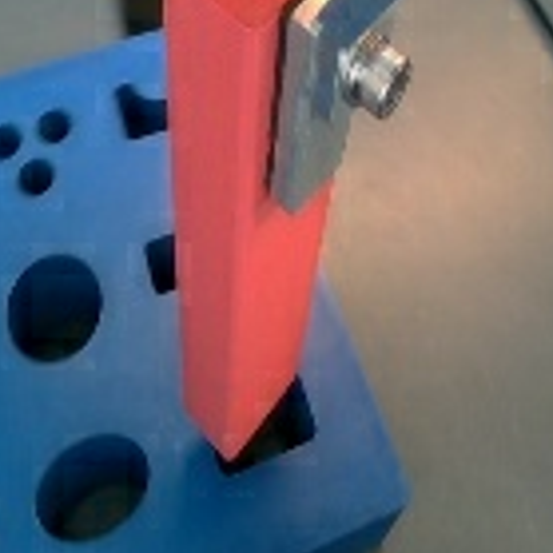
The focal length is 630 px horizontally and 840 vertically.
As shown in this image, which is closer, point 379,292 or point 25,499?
point 25,499

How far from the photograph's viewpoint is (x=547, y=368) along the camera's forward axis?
13.57 inches

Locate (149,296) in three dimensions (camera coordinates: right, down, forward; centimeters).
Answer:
(-5.8, 0.7, 28.0)

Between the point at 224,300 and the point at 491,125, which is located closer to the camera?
the point at 224,300

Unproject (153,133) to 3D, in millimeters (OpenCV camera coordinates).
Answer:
(-69, -60, 344)

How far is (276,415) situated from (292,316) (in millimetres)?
111

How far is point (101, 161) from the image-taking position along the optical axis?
30.8cm

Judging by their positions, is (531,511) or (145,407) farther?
(531,511)

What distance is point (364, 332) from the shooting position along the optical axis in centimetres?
34.1

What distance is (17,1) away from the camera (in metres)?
0.421

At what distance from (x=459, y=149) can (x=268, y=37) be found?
308 millimetres

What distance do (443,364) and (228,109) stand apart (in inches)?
9.45

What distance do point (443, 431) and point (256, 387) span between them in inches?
5.77

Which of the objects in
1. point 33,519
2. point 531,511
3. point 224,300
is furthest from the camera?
point 531,511

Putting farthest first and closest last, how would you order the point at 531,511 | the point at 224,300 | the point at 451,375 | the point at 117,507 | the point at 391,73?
the point at 451,375 → the point at 531,511 → the point at 117,507 → the point at 224,300 → the point at 391,73

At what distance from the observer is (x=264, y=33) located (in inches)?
4.52

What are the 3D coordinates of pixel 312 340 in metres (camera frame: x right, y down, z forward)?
(0.015, 0.021, 0.280)

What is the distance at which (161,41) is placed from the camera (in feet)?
1.135

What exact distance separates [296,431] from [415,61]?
22.8 centimetres

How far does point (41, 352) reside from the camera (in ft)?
1.014

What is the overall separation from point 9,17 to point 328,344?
0.965 ft

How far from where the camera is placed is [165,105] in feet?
1.085

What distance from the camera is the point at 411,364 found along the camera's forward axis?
0.337 metres
